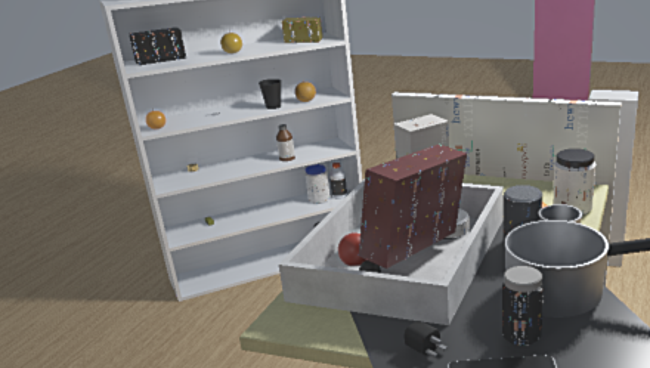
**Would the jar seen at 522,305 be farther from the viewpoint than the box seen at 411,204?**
no

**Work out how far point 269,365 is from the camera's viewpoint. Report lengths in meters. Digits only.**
2.26

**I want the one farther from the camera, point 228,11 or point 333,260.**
point 228,11

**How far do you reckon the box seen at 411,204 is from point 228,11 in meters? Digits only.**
1.62

